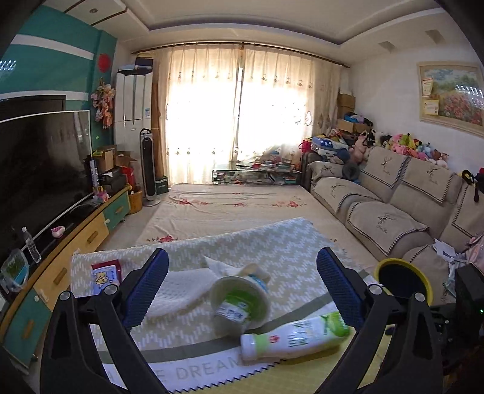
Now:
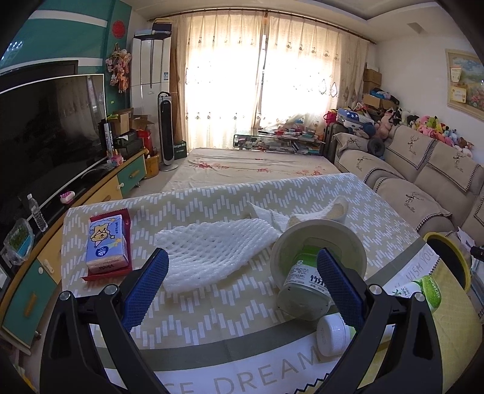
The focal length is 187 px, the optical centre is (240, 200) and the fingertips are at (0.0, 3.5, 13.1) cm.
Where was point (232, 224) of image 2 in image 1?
[190, 272]
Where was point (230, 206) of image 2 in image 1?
[191, 257]
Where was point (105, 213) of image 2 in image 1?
[102, 263]
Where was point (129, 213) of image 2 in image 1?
[119, 262]
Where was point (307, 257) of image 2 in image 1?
[230, 297]
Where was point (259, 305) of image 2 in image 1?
[205, 326]
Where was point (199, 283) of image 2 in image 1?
[168, 311]
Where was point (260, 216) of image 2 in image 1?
[210, 266]
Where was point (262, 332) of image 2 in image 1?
[206, 343]
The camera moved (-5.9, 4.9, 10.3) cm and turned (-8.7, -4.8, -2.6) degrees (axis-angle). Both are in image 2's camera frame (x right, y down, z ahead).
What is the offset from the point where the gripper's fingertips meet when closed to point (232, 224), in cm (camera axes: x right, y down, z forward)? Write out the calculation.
Same point in image 1: (190, 272)
Lens distortion: too large to triangulate
Estimated depth: about 23.4 cm
Right of the camera = (x - centre x) * depth / focal length = (232 - 240) * 23.4 / 187 = -1.0 cm
Down from the camera = (y - centre y) * depth / focal length = (224 - 200) * 23.4 / 187 = 3.0 cm
Offset = (right, down, depth) - fingertips = (-1.0, 3.0, 23.4) - (0.0, 3.5, 13.1) = (-1.0, -0.5, 10.3) cm
Would closing now pinch that exact spot? no
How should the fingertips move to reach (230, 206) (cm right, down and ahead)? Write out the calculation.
Same point in image 1: (191, 257)
Lens distortion: too large to triangulate
Estimated depth: about 28.4 cm
Right of the camera = (x - centre x) * depth / focal length = (230 - 240) * 28.4 / 187 = -1.5 cm
Down from the camera = (y - centre y) * depth / focal length = (206 - 200) * 28.4 / 187 = 0.9 cm
Offset = (right, down, depth) - fingertips = (-1.5, 0.9, 28.4) - (0.0, 3.5, 13.1) = (-1.5, -2.6, 15.3) cm
Would closing now pinch that exact spot? no
